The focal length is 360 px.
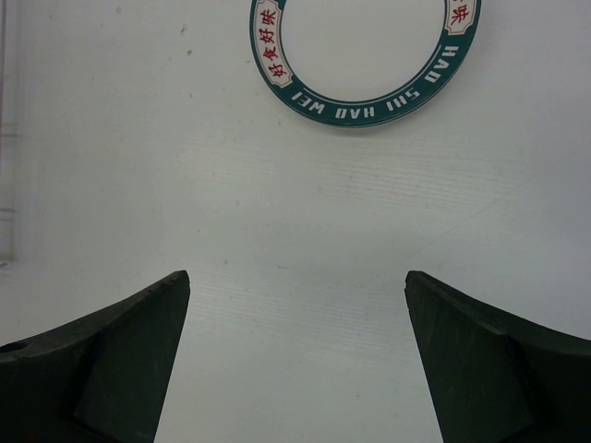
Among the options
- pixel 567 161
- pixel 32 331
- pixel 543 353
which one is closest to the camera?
pixel 543 353

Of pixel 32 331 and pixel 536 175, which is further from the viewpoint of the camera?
pixel 32 331

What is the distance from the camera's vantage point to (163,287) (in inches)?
4.84

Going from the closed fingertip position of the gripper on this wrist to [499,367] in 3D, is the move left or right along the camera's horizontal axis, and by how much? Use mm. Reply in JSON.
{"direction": "right", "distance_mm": 46}

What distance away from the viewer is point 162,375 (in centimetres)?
12.1

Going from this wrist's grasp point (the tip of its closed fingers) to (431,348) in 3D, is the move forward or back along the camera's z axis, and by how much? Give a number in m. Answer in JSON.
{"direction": "back", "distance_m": 0.028}

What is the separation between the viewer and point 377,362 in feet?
1.140

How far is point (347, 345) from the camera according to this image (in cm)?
35.4

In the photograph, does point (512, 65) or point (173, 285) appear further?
point (512, 65)

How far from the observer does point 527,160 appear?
1.025ft

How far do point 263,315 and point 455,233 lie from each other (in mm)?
204

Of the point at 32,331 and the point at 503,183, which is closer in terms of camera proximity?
the point at 503,183

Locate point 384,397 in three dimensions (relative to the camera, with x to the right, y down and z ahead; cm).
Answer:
(8.1, 16.7, 34.6)

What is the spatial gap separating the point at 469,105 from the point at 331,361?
0.895 feet

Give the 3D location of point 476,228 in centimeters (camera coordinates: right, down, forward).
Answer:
(15.8, 0.4, 32.4)

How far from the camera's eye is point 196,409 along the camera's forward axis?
15.63 inches

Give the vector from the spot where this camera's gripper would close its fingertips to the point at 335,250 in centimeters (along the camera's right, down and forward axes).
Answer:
(3.7, 0.3, 20.7)

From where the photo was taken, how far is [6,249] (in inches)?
18.11

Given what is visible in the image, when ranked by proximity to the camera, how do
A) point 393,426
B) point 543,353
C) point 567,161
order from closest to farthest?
point 543,353, point 567,161, point 393,426

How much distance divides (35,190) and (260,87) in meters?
0.315

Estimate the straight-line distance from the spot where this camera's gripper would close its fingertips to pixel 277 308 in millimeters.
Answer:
232

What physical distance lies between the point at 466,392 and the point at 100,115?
462 mm

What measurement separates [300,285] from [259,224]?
2.96 inches

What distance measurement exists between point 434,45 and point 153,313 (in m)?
0.326

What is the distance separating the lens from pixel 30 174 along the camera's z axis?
1.472 ft

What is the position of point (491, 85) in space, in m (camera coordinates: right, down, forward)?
(0.170, -0.123, 0.318)

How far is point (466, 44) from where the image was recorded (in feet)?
0.969
